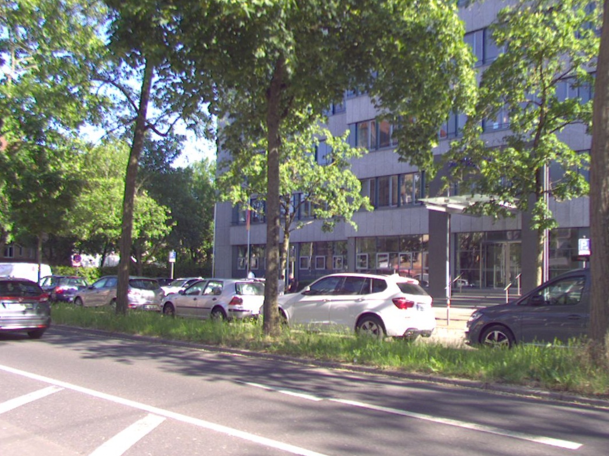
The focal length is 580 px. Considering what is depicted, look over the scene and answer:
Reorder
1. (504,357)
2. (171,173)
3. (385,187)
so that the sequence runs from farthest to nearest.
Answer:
1. (171,173)
2. (385,187)
3. (504,357)

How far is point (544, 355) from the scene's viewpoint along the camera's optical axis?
8772 mm

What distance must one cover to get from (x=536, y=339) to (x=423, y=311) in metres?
3.39

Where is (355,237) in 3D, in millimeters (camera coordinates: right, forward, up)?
(3392, 38050, -640)

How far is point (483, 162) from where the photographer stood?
2332cm

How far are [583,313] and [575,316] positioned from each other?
0.14m

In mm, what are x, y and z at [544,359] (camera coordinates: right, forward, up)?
(3564, 8336, -1899)

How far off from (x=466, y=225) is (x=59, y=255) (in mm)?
46549

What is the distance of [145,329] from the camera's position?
1428 cm

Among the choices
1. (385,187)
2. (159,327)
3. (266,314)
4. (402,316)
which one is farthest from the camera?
(385,187)

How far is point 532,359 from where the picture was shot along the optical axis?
873 cm

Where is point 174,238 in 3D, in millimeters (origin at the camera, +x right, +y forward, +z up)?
(-10943, 49706, -890)

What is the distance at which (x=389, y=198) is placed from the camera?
36627mm

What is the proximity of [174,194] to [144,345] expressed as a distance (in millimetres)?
37781

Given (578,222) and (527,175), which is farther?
(578,222)

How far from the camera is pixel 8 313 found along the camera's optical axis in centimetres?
1216

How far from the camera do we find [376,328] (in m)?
12.7

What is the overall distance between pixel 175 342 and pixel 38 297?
3030mm

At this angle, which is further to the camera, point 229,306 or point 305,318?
point 229,306

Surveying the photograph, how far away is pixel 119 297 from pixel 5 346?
757cm

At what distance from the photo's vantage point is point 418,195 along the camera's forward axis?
36.0m

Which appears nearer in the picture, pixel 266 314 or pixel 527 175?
pixel 266 314

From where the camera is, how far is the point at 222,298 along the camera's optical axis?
16.1 meters
